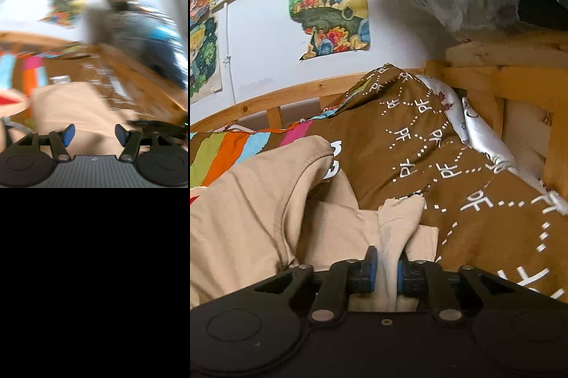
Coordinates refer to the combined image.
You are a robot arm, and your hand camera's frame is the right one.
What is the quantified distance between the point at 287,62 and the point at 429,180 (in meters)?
0.665

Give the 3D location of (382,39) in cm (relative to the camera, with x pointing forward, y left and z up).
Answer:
(58.1, -0.8, 48.3)

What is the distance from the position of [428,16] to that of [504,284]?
76.9cm

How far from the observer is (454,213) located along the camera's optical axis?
0.176m

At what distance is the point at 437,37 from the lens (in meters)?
0.568

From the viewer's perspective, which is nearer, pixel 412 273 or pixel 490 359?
pixel 490 359

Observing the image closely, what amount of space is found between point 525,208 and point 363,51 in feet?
2.215

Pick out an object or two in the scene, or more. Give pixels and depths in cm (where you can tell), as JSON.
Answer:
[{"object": "silver pillow", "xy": [481, 137], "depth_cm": 30.2}, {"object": "brown quilt", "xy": [486, 232], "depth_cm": 13.5}, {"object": "large beige garment", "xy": [239, 220]}]

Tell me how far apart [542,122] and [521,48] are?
0.405 feet

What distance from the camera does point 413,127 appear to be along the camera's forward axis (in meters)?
0.367

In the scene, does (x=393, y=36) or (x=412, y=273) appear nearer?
(x=412, y=273)

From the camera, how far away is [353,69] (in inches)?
24.81

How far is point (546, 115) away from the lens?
0.214 metres

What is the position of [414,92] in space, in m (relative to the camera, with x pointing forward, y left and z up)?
(0.402, -0.070, 0.194)

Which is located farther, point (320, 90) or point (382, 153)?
point (320, 90)

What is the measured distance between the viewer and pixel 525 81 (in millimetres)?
215

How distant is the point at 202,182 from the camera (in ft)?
1.527

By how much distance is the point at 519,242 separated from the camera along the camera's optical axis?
0.361 ft
